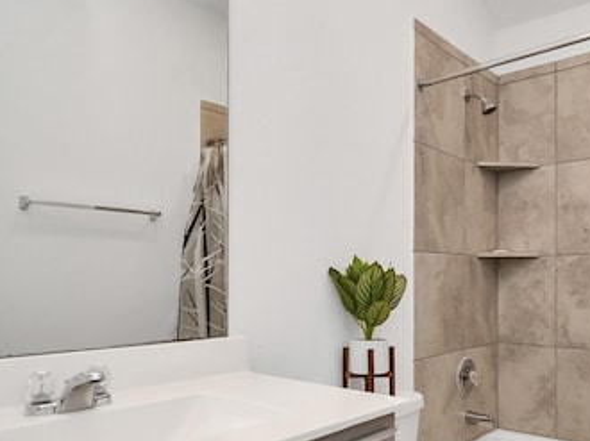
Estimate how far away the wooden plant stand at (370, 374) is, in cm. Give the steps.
Endpoints: (341, 371), (396, 371)
Physical size ≈ 17.0 cm
Apparent size = 396 - 341 = 55 px
Focal length ≈ 530 px
Distance from the camera = focal length * physical size / apparent size = 530 * 17.0 / 55 = 163.8 cm
